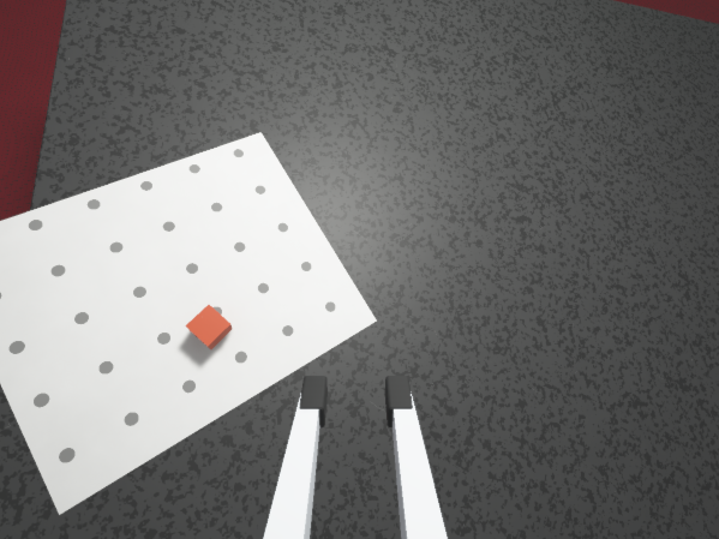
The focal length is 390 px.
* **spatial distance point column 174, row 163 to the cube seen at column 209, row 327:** 18.8 cm
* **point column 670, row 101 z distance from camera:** 67.8 cm
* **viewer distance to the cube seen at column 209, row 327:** 35.2 cm
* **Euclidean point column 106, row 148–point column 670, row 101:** 86.2 cm
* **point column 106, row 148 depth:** 41.0 cm
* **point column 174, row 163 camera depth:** 42.2 cm
